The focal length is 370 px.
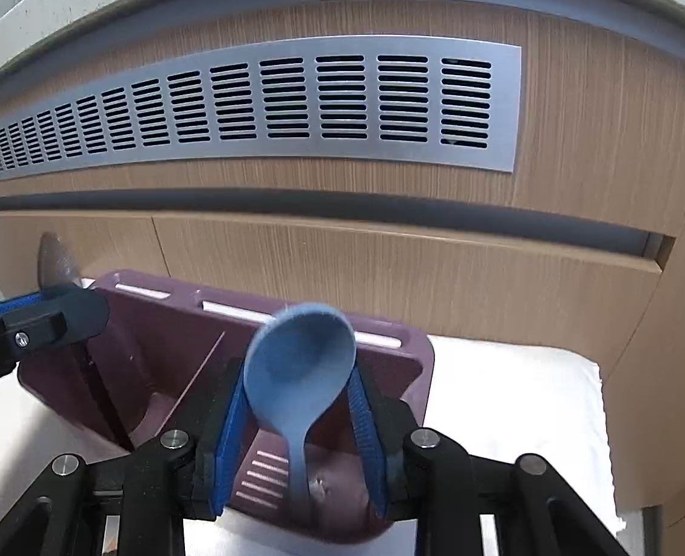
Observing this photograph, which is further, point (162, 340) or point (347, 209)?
point (347, 209)

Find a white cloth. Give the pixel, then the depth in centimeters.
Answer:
(517, 405), 22.9 centimeters

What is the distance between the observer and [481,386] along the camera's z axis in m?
0.25

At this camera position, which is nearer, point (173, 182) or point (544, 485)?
point (544, 485)

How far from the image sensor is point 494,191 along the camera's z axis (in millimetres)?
220

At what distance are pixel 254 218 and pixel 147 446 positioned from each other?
0.23 metres

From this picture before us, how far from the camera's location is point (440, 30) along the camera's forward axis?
171 millimetres

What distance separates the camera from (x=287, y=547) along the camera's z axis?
163 mm

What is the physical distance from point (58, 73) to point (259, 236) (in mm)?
252

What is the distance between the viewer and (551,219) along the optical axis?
0.741ft

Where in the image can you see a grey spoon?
(55, 257)

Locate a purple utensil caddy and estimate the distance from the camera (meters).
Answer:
(412,375), 0.144 meters

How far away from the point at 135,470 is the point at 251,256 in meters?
0.25

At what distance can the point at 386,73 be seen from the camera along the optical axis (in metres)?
0.19

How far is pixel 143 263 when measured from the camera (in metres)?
0.34

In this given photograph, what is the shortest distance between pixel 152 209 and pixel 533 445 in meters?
0.36

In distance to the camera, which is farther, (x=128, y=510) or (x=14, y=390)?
(x=14, y=390)

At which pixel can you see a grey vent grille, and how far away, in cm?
(264,107), 22.1 cm

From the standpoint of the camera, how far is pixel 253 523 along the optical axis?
0.17 meters

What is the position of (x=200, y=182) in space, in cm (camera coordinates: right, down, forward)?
(-10.8, -7.4, 26.4)

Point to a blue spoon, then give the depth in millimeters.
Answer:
(299, 369), 111 millimeters

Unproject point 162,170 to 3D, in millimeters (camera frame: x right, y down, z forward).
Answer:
(-144, -87, 265)
